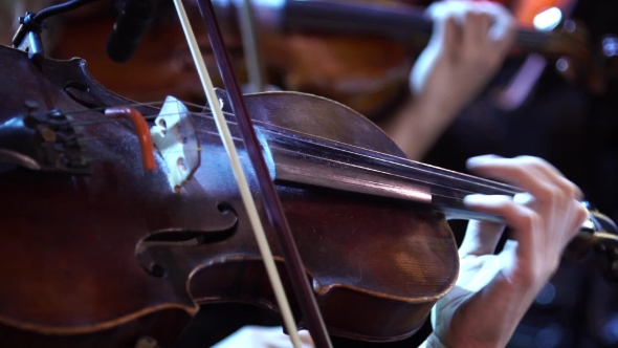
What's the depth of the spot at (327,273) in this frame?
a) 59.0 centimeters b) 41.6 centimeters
b
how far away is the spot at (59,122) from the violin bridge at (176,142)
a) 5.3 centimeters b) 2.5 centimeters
a
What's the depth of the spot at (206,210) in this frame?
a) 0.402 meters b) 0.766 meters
a
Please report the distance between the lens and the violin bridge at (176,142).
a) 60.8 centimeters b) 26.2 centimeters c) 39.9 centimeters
c
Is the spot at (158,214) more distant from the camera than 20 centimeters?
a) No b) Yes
b
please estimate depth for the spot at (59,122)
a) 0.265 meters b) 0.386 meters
b
